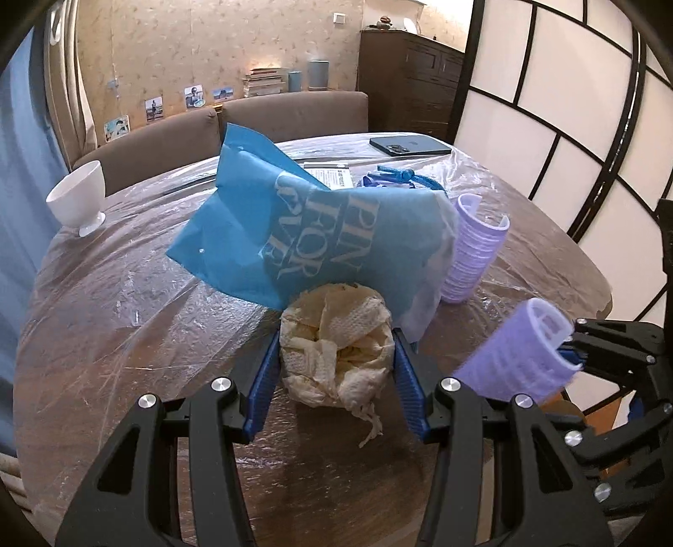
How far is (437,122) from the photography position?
1593mm

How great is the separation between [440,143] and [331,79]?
1.552 m

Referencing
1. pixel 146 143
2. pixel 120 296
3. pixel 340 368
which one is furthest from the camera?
pixel 146 143

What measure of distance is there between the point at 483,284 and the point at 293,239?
160 mm

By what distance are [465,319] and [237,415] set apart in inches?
6.13

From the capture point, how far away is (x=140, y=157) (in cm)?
98.4

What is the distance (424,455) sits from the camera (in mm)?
104

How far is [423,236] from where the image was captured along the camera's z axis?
11.4 centimetres

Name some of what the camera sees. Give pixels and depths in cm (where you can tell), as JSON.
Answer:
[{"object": "blue bag", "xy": [260, 218], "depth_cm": 10.9}, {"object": "dark phone", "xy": [410, 145], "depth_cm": 36.0}, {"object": "round wooden table", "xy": [104, 335]}, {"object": "booklet", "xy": [332, 174], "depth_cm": 27.2}, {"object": "white footed bowl", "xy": [80, 197]}]

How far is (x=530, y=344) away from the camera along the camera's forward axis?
0.218 feet

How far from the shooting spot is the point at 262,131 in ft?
4.141

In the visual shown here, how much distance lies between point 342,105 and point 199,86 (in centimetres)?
90.7

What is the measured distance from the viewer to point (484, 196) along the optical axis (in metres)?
0.286

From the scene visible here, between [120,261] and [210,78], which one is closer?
[120,261]

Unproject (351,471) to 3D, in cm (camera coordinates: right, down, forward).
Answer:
(0.9, 9.5, 9.8)

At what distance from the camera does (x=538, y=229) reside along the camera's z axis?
25.6 cm

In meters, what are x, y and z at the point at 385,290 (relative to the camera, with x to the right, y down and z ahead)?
(0.023, 0.007, 0.117)

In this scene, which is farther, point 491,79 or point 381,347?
point 491,79
